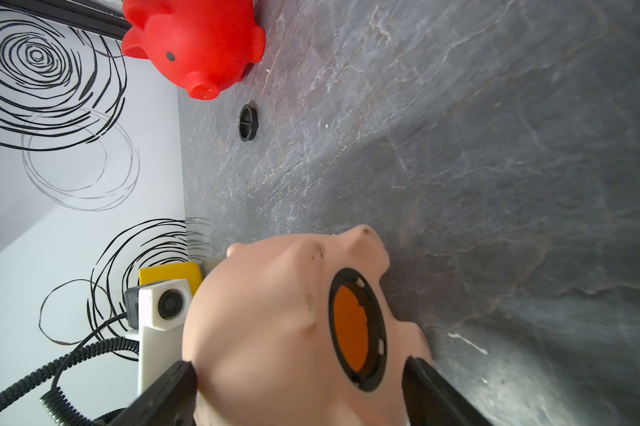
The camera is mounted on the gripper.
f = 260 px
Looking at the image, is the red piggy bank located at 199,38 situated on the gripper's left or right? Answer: left
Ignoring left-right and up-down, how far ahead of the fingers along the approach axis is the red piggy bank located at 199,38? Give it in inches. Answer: 7.3
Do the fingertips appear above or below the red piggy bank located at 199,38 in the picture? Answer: below
